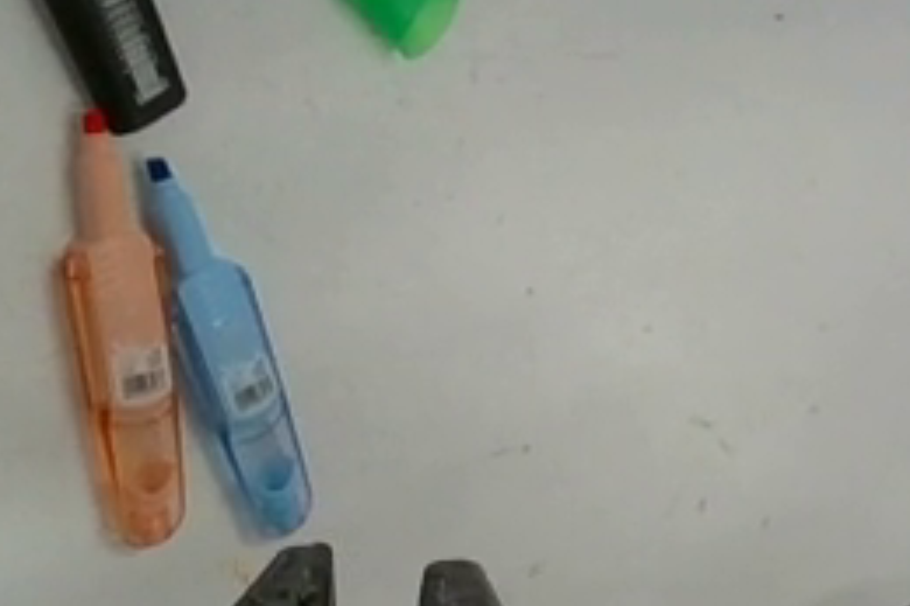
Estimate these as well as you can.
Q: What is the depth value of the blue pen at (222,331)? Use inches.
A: 14.7 inches
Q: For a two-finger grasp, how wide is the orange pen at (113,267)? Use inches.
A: 1.0 inches
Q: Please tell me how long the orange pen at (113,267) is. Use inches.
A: 4.5 inches
